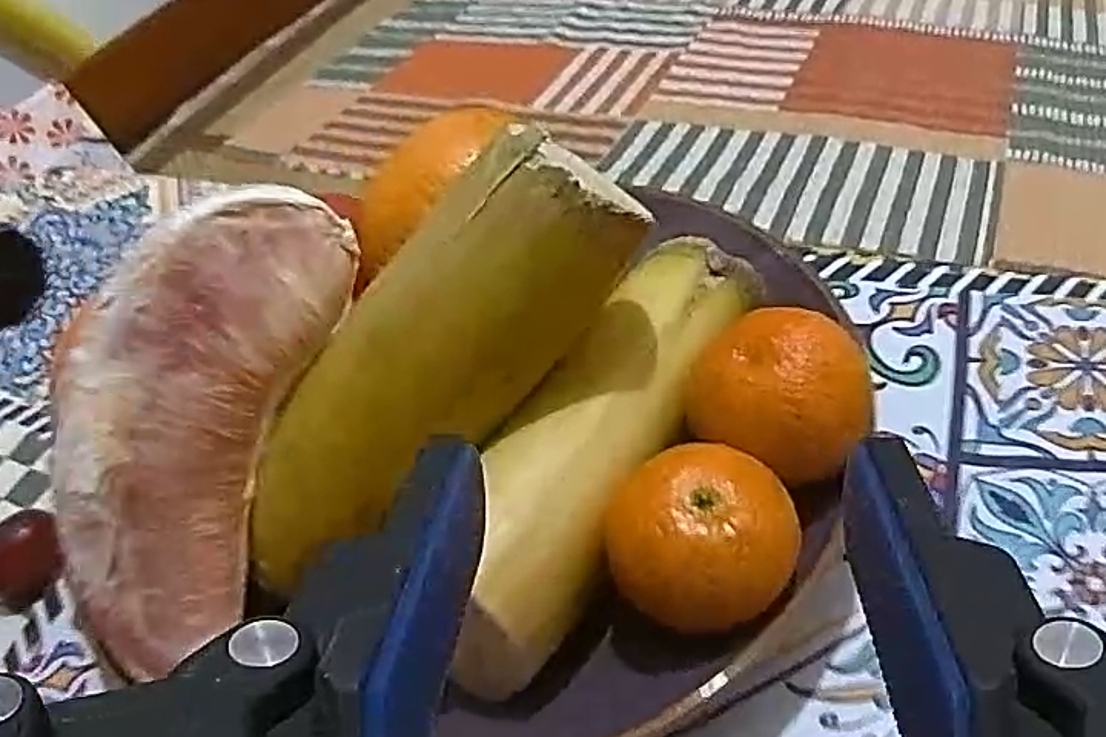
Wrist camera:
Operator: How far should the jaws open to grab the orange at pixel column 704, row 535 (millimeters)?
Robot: 34
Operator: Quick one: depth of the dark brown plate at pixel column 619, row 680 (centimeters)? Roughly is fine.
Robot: 16
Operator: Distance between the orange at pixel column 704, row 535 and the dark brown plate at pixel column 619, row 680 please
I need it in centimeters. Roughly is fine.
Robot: 3
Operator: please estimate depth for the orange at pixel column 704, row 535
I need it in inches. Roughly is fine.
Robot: 6
